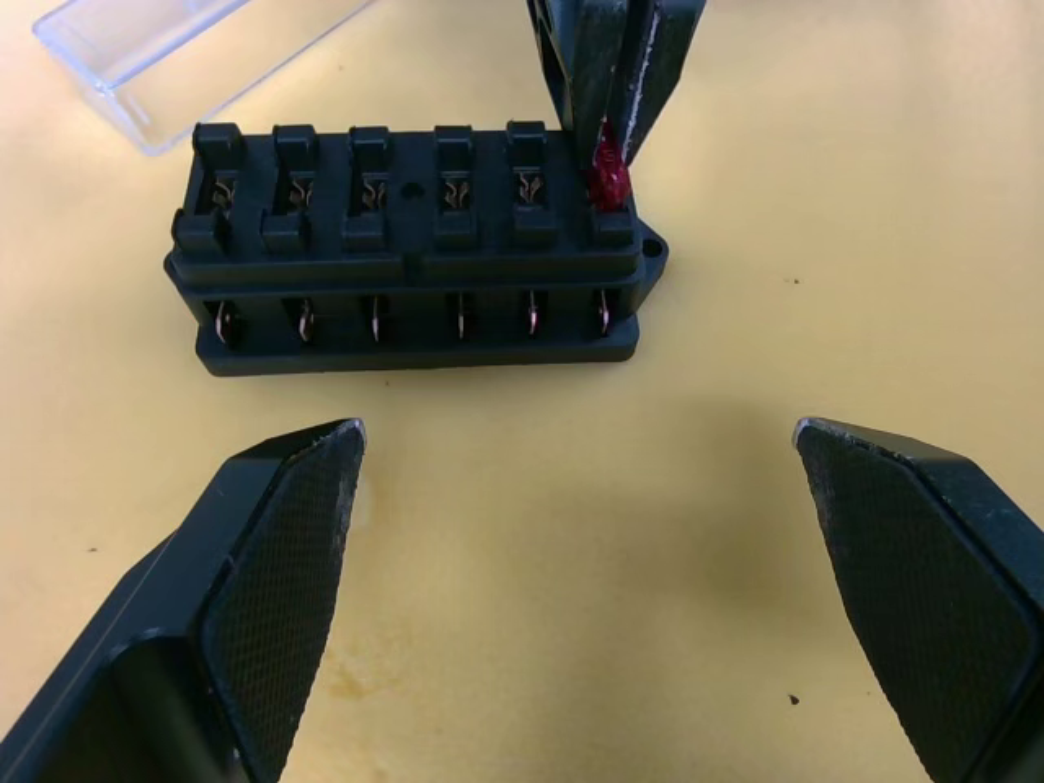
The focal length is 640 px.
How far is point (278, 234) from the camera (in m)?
0.10
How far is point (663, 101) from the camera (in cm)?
10.9
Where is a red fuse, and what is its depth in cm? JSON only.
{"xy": [607, 168], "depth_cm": 10.7}
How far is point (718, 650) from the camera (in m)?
0.10
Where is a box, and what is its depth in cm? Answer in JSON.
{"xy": [416, 245], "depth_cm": 11.0}
